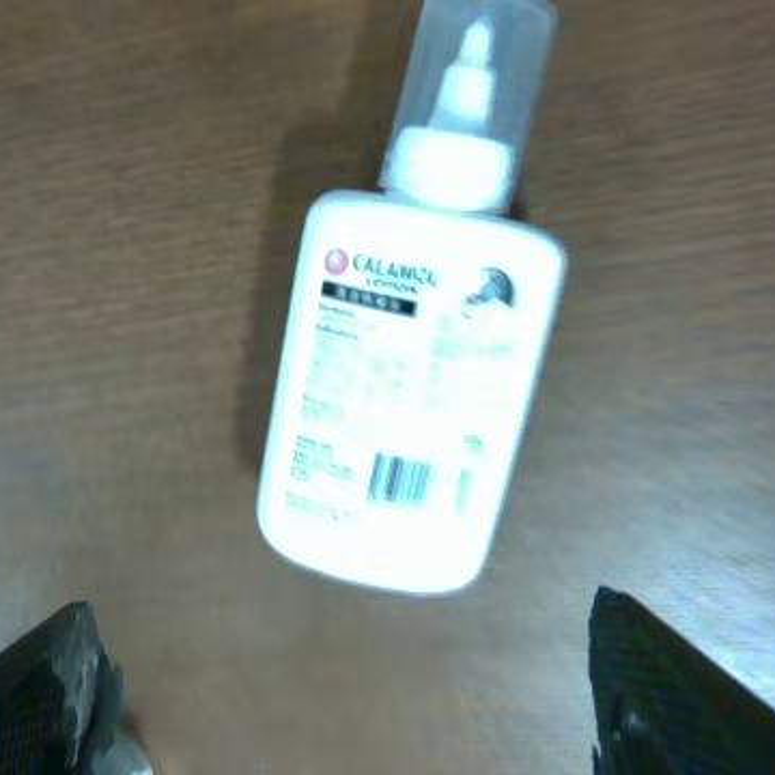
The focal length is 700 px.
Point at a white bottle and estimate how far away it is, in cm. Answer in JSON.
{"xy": [425, 278], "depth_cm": 15.9}
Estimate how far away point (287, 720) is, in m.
0.232
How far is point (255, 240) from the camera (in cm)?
19.5
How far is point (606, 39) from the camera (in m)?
0.171
